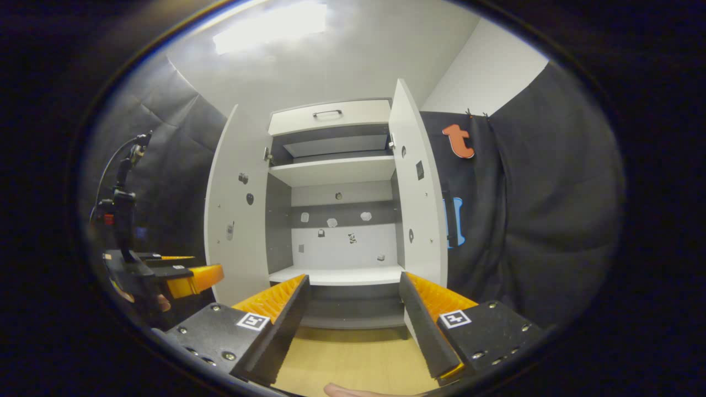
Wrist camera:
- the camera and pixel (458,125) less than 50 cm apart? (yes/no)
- No
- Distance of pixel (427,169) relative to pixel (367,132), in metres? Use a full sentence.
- The distance of pixel (367,132) from pixel (427,169) is about 0.424 m.
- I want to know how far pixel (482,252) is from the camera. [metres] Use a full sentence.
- The distance from the camera to pixel (482,252) is 0.852 m.
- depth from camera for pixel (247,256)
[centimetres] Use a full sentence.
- From where the picture was taken, pixel (247,256) is about 43.8 cm away.
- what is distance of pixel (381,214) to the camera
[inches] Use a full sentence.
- The camera sees pixel (381,214) at a depth of 33.1 in.
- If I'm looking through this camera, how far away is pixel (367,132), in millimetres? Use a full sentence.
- Seen from the camera, pixel (367,132) lies at a depth of 663 mm.
